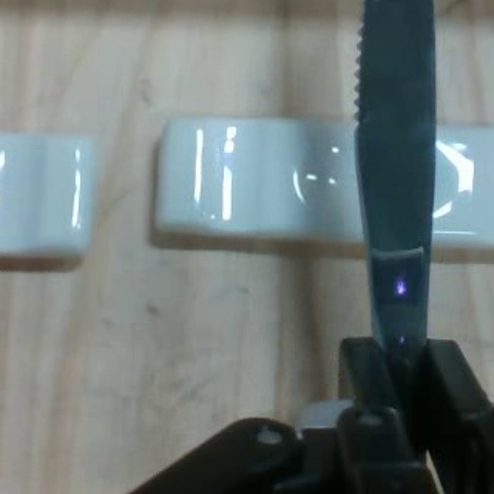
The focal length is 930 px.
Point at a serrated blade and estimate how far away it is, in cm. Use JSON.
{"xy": [394, 138], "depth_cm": 17.8}
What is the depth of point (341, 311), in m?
0.244
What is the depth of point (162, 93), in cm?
25.6
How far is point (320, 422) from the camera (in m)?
0.146
